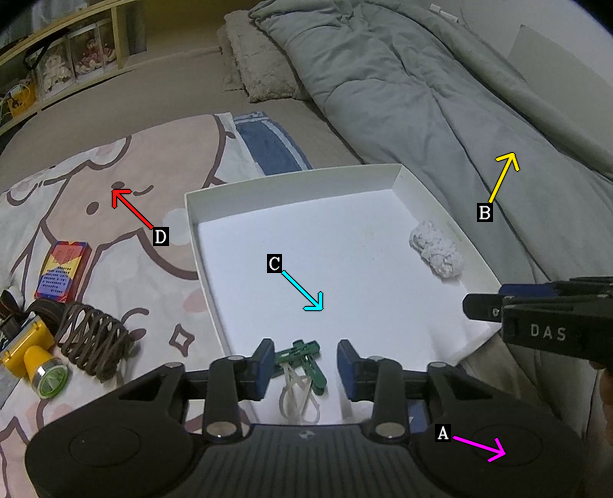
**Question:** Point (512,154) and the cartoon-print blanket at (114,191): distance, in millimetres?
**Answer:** 583

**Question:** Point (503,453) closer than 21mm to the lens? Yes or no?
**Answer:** no

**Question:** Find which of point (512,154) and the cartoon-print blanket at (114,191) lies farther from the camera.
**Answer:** cartoon-print blanket at (114,191)

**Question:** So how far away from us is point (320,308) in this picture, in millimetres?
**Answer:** 297

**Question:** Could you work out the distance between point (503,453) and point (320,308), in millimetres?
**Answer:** 256

